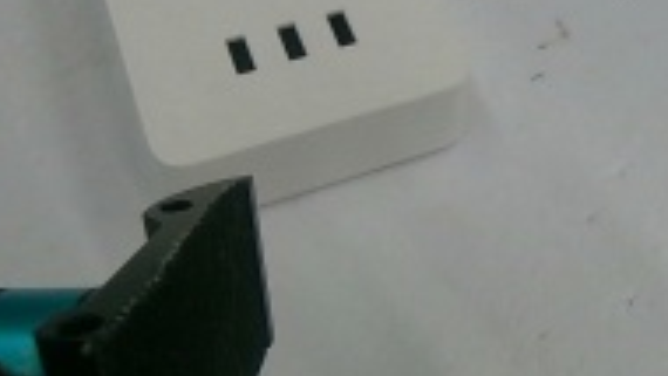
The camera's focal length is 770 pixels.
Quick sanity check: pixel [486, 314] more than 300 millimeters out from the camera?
No.
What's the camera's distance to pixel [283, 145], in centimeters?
20.5 centimeters.
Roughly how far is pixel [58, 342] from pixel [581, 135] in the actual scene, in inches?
7.5 inches.
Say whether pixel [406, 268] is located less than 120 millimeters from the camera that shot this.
No.
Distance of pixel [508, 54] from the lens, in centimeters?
24.9 centimeters.
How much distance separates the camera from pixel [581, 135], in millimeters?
232 millimeters.
